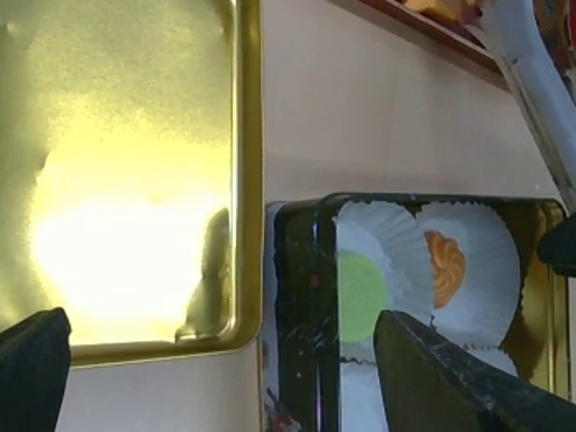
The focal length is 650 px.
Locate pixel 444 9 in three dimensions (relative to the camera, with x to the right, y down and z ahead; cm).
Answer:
(8.4, -11.2, 36.2)

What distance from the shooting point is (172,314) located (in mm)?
273

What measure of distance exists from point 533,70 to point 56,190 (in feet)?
0.739

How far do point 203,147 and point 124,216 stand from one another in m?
0.049

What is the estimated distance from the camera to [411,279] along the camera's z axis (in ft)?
1.072

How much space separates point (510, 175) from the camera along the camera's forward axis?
0.423 metres

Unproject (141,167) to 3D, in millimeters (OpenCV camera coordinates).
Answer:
(-62, -20, 268)

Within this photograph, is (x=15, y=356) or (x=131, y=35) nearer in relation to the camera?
(x=15, y=356)

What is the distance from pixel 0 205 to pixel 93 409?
88 millimetres

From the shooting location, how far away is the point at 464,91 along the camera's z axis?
399 millimetres

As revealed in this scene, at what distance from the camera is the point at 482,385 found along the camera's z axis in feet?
0.319

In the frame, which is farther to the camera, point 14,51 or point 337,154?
point 337,154

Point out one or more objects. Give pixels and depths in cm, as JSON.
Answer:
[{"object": "tin", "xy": [292, 393], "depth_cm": 28.0}]

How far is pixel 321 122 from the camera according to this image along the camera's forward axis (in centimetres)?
33.0

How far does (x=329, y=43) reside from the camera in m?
0.336

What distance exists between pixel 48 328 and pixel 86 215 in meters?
0.128

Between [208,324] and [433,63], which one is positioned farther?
[433,63]

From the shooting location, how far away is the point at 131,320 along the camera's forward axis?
0.261 meters
